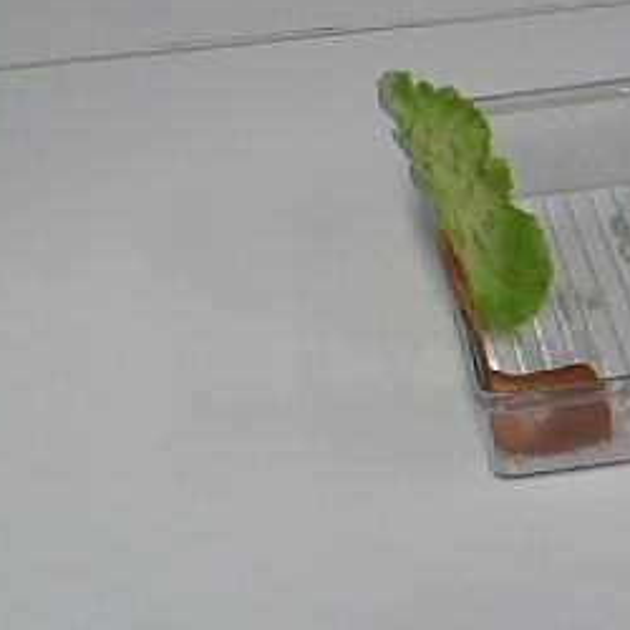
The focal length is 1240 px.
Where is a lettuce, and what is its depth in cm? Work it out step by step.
Position in the image: (444, 134)
Edges: (421, 80), (528, 316)
Apparent size = √((528 - 421)² + (316 - 80)²) = 259 px
True size ≈ 10.6 cm
Distance = focal length × true size / apparent size = 1240 × 10.6 / 259 = 50.7 cm
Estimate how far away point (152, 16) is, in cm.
70.8
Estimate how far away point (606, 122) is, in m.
0.568
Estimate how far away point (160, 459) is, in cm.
48.6
